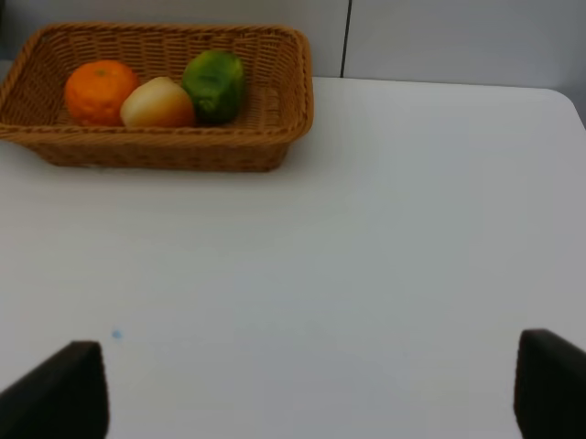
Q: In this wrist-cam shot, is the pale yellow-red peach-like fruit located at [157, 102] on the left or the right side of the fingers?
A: Left
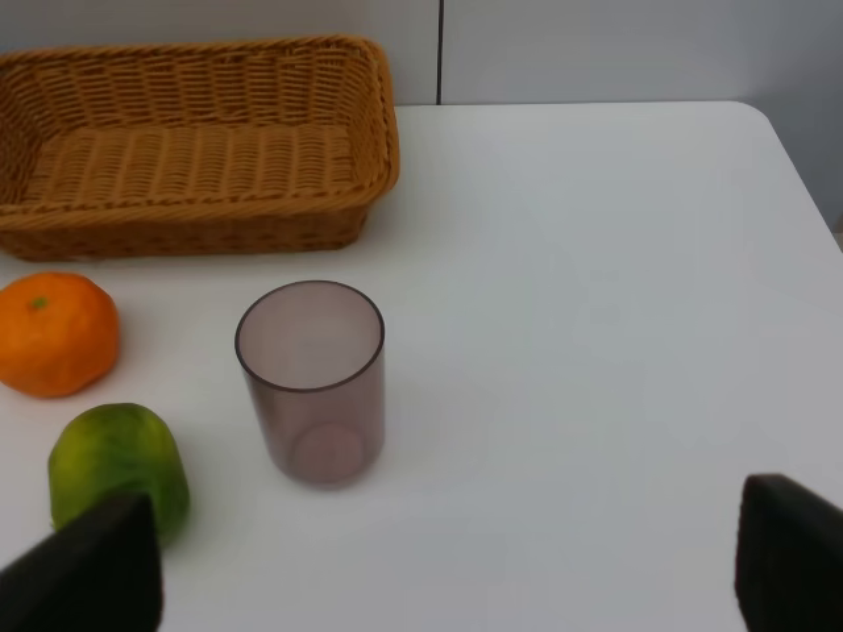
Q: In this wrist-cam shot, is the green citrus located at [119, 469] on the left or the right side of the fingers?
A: Left
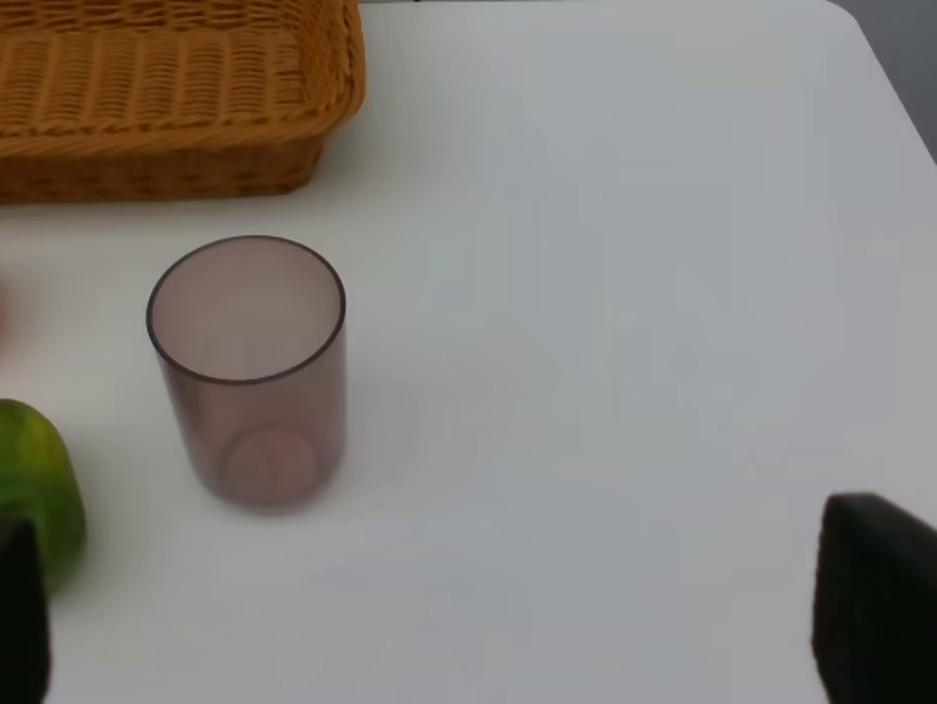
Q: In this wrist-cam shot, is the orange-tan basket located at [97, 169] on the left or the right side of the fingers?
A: Left
